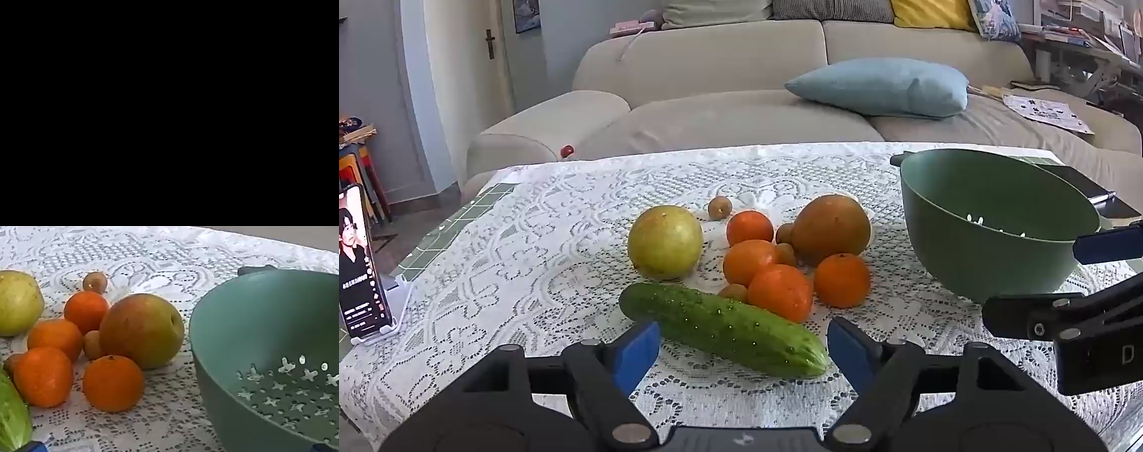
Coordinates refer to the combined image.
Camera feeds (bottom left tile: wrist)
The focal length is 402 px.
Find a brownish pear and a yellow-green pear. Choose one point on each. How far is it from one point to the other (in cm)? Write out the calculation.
Brownish pear: pixel (142, 331), depth: about 30.3 cm
Yellow-green pear: pixel (7, 302), depth: about 34.2 cm
Difference across the image: about 13.2 cm
Depth difference = 34.2 - 30.3 = 3.9 cm
Distance = sqrt(difference across the image^2 + depth difference^2) = sqrt(13.2^2 + 3.9^2) = 13.8 cm
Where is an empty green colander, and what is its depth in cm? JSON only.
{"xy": [334, 366], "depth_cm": 33.0}
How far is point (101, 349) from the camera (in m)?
0.332
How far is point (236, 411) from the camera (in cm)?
18.8
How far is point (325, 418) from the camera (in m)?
0.292
